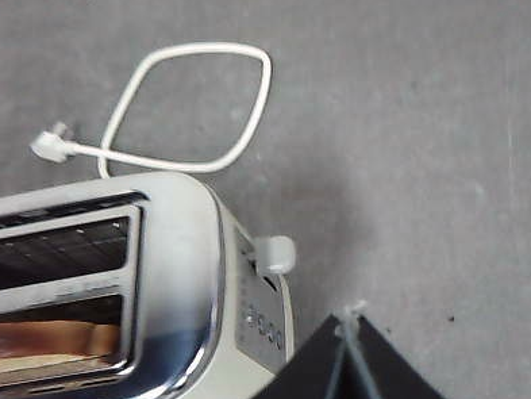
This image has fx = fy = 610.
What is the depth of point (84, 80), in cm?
69.2
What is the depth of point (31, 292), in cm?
36.8
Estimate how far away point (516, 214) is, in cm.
52.8
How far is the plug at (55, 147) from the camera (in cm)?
61.0
